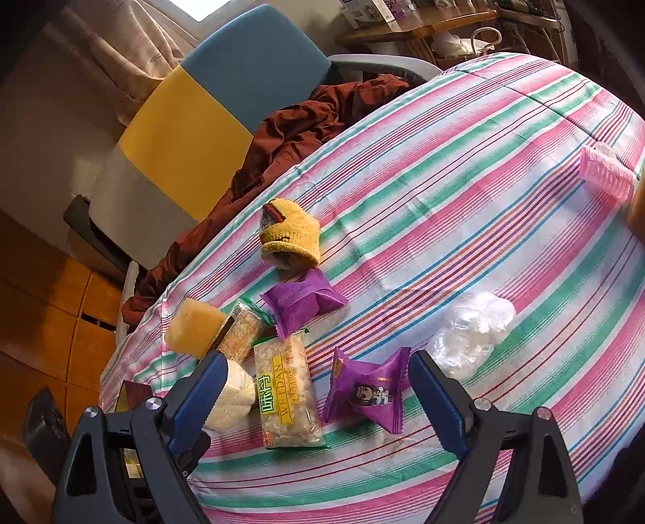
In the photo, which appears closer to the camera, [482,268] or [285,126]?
[482,268]

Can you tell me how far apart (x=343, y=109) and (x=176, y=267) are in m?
0.484

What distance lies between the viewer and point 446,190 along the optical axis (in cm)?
19.7

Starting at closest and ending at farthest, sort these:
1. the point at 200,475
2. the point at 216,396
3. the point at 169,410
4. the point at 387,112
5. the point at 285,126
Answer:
the point at 169,410 < the point at 216,396 < the point at 200,475 < the point at 387,112 < the point at 285,126

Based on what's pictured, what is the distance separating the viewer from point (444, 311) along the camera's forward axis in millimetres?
162

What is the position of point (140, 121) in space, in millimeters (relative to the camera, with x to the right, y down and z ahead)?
(-628, -569, 571)

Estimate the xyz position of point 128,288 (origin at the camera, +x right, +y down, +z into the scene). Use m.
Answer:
(-0.781, 0.032, 0.811)

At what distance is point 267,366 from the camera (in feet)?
0.661

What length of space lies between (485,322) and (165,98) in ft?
3.236

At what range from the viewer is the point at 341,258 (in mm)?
233

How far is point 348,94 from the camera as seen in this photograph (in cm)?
43.0

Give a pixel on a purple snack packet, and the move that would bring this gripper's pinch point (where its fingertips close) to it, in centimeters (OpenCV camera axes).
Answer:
(369, 393), offset (3.1, 3.2, 0.9)

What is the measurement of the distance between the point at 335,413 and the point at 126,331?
2.970 ft

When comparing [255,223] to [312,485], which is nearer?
[312,485]

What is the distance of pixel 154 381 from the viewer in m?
0.335

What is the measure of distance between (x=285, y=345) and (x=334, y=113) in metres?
0.498

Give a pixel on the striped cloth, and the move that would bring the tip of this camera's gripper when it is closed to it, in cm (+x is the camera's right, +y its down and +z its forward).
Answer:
[463,181], offset (13.6, -12.9, 5.9)

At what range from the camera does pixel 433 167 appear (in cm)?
21.4

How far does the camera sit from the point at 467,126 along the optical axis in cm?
20.6
